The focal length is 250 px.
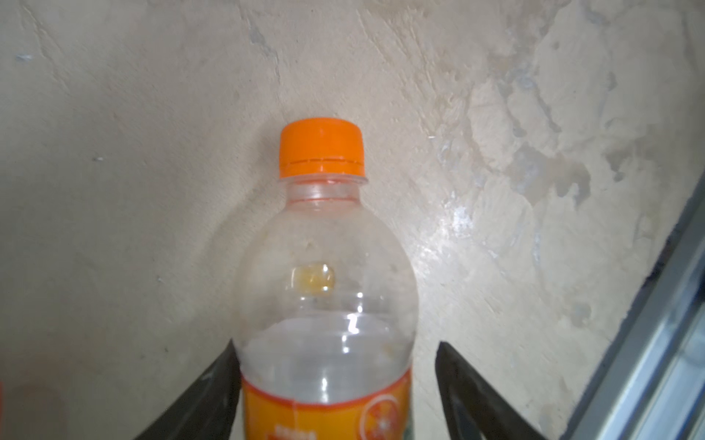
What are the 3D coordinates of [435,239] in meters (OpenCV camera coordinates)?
(0.049, 0.013, 0.124)

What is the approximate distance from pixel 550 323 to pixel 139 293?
20.2cm

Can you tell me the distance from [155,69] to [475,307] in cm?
18.9

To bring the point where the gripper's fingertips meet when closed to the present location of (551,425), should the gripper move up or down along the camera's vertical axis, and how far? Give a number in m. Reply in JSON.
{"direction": "down", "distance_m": 0.051}

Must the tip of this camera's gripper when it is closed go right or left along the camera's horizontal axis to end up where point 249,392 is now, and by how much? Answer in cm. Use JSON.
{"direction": "left", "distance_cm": 2.4}

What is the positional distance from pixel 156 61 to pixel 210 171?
2.14 inches

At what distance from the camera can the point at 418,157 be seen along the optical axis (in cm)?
12.5

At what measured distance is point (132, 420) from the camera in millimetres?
110

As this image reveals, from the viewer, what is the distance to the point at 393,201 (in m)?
0.123

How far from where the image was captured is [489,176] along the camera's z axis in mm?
127

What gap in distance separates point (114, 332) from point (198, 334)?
36 mm

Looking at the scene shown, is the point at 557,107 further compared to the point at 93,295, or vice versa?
the point at 557,107

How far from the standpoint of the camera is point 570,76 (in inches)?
5.23

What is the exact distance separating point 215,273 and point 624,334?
0.714 feet

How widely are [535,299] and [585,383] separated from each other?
49 mm

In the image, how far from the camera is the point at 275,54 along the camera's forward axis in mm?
120

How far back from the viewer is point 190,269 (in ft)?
0.374

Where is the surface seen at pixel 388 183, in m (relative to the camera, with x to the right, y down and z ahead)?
(0.025, -0.014, 0.123)

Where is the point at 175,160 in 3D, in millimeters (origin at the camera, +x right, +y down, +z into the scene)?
(-76, -23, 115)

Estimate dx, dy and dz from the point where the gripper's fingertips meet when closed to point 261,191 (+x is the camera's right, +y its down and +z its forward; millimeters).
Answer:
(-36, -60, 24)

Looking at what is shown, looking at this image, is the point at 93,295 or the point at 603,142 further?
the point at 603,142

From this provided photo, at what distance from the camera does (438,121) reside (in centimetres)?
12.6

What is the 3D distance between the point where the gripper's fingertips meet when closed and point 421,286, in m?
0.053

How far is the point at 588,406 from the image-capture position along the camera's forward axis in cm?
13.5
